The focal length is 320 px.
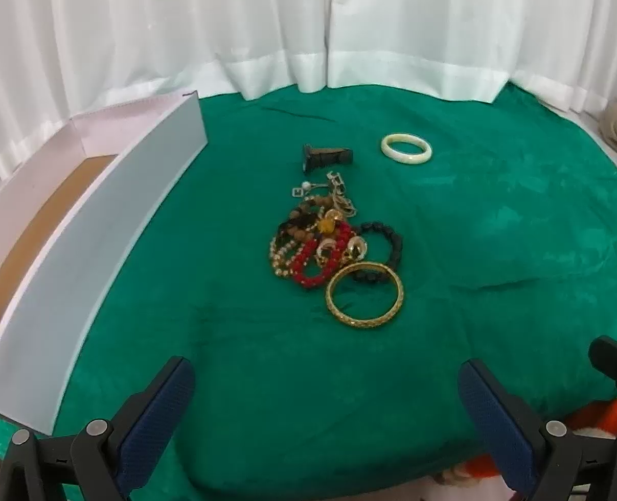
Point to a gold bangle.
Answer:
(364, 301)

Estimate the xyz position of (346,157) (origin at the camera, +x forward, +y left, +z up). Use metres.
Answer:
(0.415, -0.051, 0.127)

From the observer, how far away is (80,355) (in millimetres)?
242

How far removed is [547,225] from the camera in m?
0.317

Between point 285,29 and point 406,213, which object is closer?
point 406,213

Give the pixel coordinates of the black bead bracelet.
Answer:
[381,252]

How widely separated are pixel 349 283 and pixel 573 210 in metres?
0.367

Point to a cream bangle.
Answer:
(407, 148)

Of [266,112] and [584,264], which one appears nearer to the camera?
[584,264]

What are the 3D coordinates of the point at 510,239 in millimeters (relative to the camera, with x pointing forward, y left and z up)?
(303, -227, 15)

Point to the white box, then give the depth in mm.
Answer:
[87,249], 258 mm

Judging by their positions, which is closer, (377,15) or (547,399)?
(547,399)

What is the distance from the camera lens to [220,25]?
1.719 feet

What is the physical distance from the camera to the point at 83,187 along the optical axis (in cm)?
43.4

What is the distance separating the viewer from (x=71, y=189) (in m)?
0.434

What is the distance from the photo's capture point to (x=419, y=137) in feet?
1.523

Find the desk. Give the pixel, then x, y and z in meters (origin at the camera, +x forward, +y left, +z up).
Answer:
(506, 249), at (0.295, -0.215, 0.004)

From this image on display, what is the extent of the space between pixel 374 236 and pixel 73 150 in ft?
1.743

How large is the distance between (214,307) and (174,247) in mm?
101

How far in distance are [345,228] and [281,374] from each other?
0.541ft

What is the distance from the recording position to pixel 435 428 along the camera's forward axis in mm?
195

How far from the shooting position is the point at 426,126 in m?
0.492
